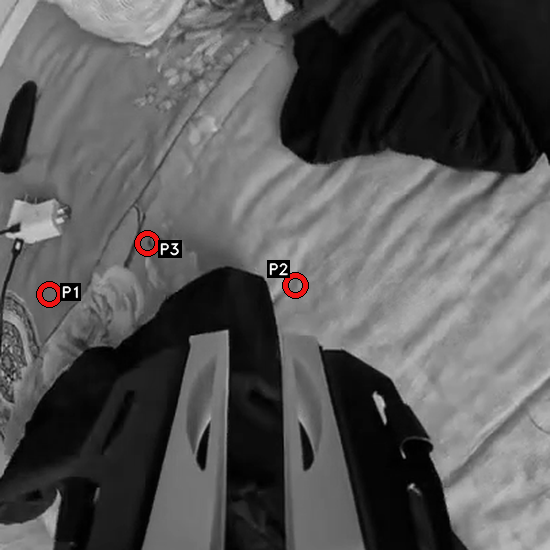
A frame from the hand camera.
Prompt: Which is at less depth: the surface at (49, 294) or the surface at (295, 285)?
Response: the surface at (295, 285)

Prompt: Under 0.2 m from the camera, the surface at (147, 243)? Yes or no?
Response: no

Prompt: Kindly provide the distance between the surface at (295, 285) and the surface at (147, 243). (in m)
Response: 0.205 m

